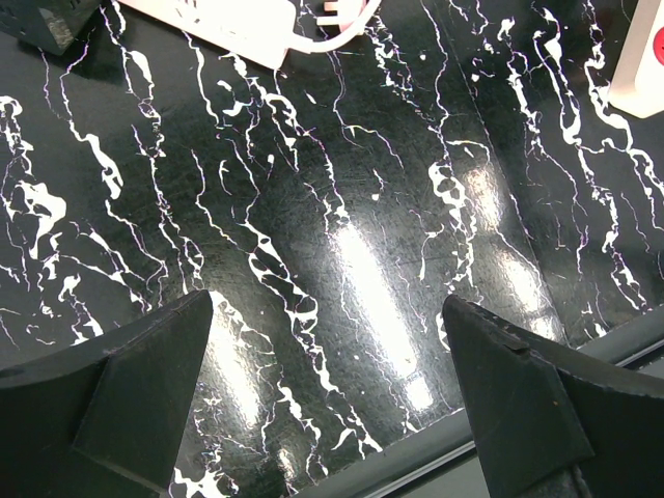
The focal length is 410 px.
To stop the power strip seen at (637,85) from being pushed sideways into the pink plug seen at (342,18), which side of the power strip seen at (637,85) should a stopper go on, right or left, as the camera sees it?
left
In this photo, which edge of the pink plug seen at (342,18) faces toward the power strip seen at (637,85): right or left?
right
